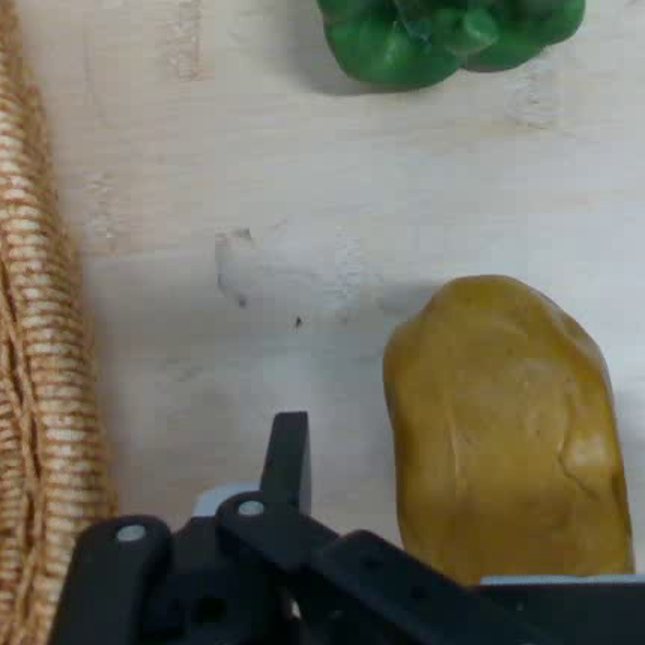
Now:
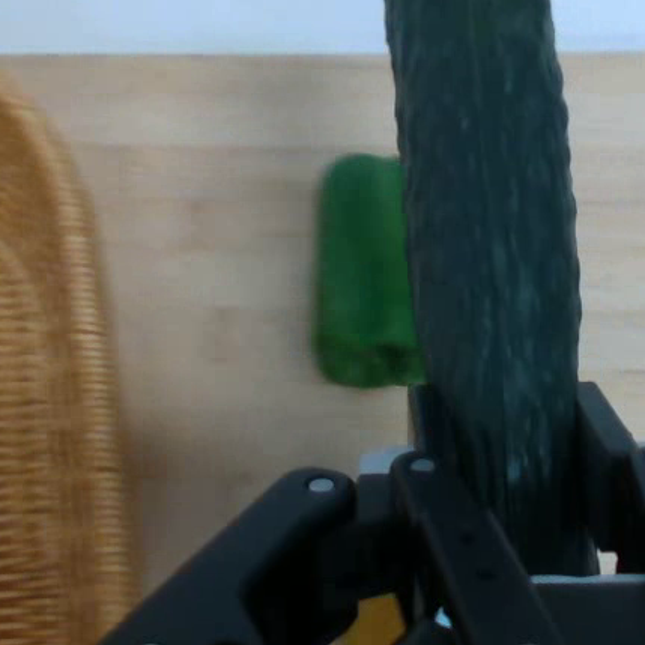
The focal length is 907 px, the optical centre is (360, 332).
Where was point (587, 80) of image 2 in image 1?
out of view
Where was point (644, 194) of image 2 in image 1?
out of view
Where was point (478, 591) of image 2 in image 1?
on the gripper
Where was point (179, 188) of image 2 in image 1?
out of view
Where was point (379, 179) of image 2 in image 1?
out of view
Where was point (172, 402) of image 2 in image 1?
[136, 142]
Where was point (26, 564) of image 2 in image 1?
out of view
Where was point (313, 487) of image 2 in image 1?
on the gripper
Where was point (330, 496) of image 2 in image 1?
on the gripper
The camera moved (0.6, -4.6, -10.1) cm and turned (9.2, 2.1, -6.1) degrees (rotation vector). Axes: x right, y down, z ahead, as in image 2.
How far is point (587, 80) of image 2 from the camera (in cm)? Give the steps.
In image 1: out of view, so can't triangulate
Depth: about 38.6 cm
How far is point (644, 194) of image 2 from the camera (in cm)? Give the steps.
In image 1: out of view, so can't triangulate
Depth: about 36.6 cm
